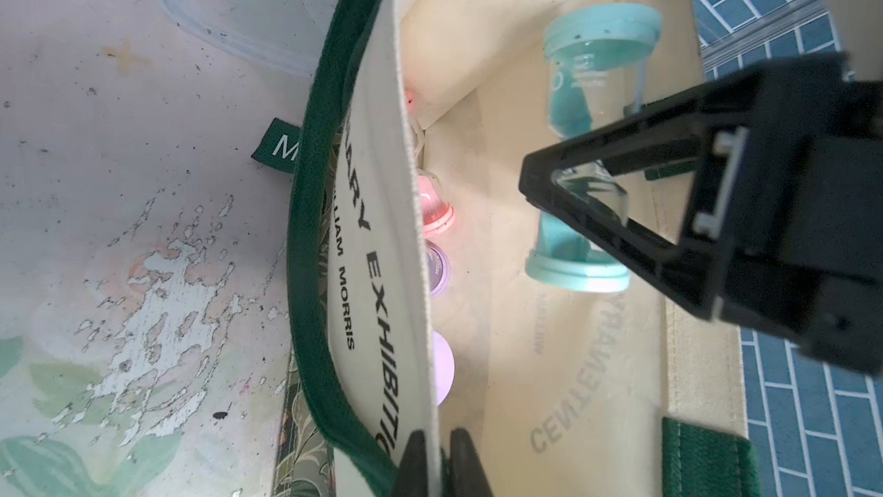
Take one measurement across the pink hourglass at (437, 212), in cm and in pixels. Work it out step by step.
Real span ≈ 4.1 cm
Edge pixels: (434, 178), (440, 232)
Span in the image = √((440 - 434)² + (232 - 178)²) = 54 px
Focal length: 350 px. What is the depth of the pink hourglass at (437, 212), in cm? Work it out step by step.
Distance from the camera = focal length · real span / span in the image = 350 · 4.1 / 54 = 26.6 cm
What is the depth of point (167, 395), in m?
0.216
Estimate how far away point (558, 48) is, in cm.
15.9
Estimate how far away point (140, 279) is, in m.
0.217
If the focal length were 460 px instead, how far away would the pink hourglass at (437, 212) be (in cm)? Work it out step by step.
Distance from the camera = focal length · real span / span in the image = 460 · 4.1 / 54 = 34.9 cm
